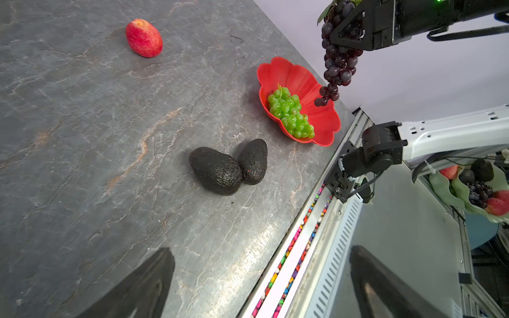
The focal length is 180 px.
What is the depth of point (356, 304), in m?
0.34
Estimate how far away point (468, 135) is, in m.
0.31
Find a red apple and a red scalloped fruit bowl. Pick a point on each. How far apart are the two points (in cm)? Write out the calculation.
Red apple: pixel (144, 36), depth: about 31.4 cm
Red scalloped fruit bowl: pixel (292, 76), depth: about 50.5 cm
Gap in the image plane: about 30.0 cm
Depth gap = 50.5 - 31.4 = 19.1 cm
Total distance = sqrt(gap in the image plane^2 + depth gap^2) = sqrt(30.0^2 + 19.1^2) = 35.6 cm
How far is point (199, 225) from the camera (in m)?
0.27
